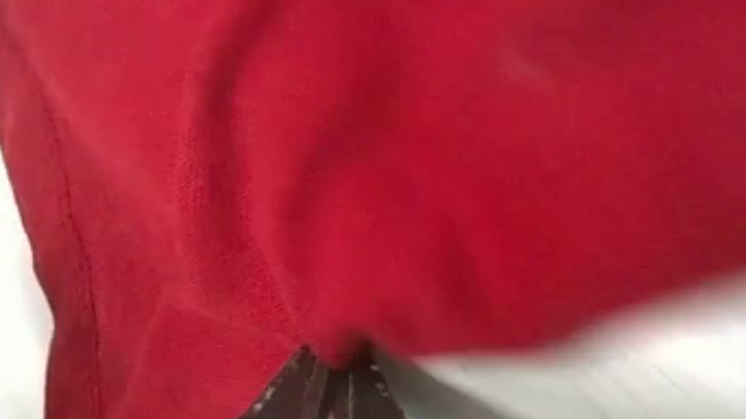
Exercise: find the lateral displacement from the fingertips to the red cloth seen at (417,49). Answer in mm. 13 mm right.
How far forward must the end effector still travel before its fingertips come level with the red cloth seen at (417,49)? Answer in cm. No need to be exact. 2 cm.
